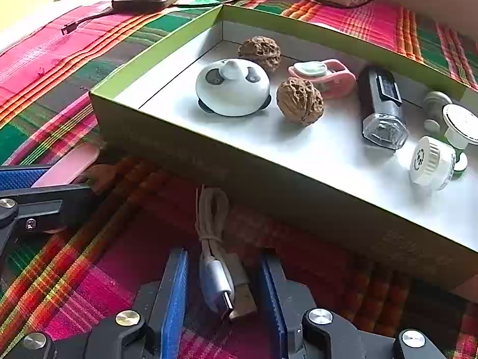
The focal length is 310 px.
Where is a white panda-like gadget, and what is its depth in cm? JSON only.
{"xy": [233, 87], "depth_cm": 17.6}
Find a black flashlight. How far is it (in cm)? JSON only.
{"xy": [381, 109], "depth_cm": 16.1}
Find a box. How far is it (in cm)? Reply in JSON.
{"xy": [374, 241], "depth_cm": 11.4}
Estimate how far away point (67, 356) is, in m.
0.063
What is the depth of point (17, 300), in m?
0.113
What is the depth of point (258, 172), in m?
0.121
